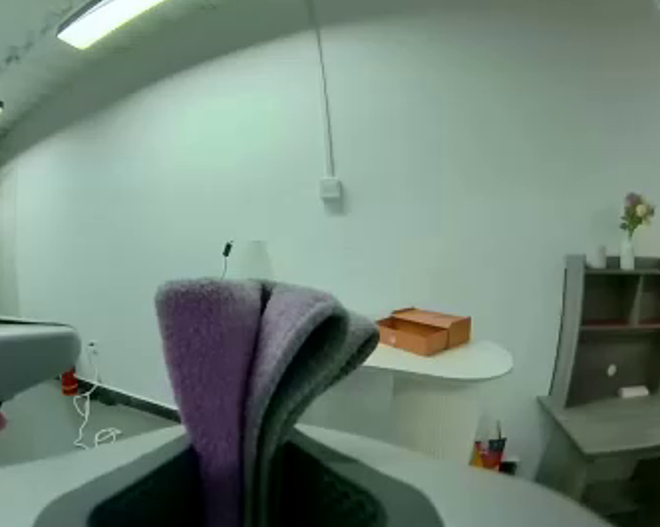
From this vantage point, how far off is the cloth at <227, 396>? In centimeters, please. 8 cm
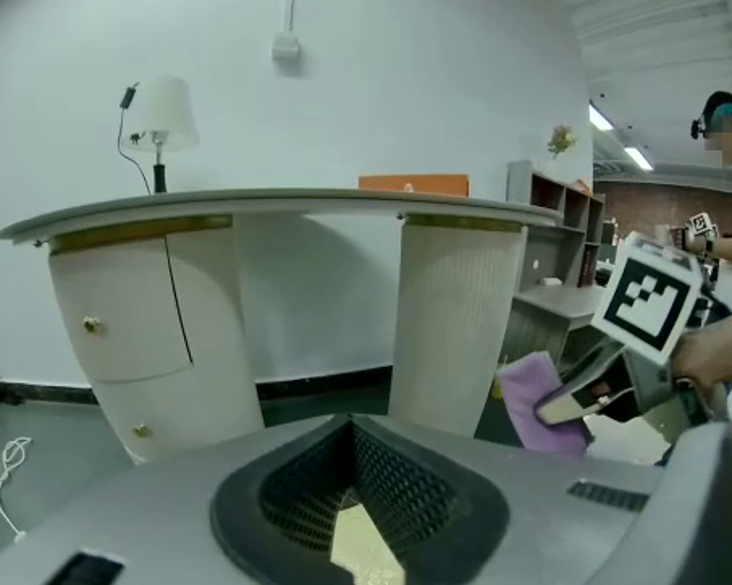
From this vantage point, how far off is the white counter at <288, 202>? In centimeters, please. 30 cm
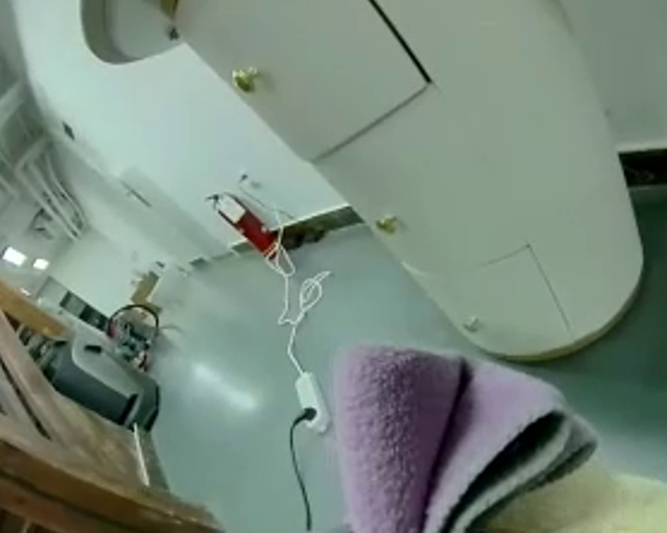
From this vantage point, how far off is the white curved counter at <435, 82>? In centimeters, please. 32 cm
